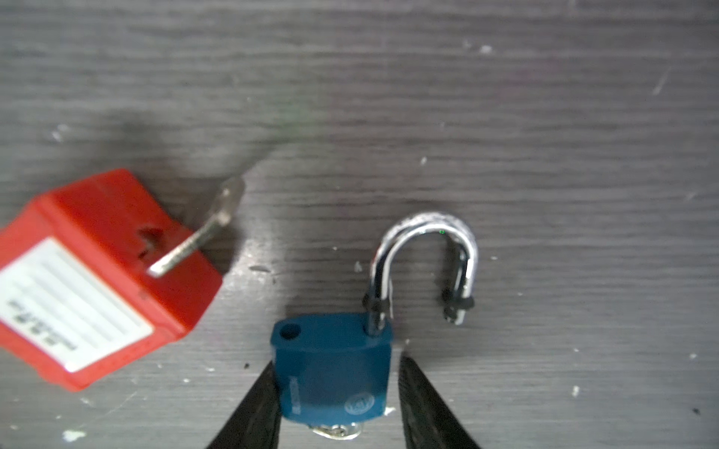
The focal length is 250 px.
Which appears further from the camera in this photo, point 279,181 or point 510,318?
point 510,318

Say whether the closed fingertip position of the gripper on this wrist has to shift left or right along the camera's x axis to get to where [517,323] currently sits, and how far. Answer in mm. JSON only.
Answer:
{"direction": "right", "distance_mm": 63}

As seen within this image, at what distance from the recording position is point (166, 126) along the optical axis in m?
0.061

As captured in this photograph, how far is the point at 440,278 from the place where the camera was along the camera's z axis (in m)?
0.081

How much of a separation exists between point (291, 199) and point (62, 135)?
2.25 inches

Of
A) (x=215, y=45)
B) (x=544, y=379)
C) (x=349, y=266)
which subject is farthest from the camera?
(x=544, y=379)

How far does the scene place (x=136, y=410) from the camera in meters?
0.106

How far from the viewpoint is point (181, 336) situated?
0.061 metres

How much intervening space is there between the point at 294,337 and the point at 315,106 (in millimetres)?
65

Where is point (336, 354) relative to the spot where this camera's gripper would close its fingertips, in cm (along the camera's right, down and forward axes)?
(-0.1, -1.5, -2.0)

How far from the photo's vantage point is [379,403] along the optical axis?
3.22 inches

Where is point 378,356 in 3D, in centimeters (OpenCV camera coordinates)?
(1.1, 3.7, 7.7)

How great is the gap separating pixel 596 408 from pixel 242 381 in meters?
0.152

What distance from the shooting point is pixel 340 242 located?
0.246 feet

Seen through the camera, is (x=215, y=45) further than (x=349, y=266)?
No

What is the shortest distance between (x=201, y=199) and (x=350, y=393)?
6.9 cm

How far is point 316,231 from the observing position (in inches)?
2.88

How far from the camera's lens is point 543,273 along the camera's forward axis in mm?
81

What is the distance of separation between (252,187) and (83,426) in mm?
136

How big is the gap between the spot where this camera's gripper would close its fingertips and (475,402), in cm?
6.2

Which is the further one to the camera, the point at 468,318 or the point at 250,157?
the point at 468,318

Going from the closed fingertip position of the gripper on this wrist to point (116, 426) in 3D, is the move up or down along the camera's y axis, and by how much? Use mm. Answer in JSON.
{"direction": "down", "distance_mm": 32}

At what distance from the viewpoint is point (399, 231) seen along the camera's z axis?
71 millimetres

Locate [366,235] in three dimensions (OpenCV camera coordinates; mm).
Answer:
(7, 2, 74)

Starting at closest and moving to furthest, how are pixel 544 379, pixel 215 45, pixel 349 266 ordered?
pixel 215 45
pixel 349 266
pixel 544 379

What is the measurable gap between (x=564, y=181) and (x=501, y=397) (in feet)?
0.289

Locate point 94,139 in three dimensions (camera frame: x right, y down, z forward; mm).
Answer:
(-62, -20, 62)
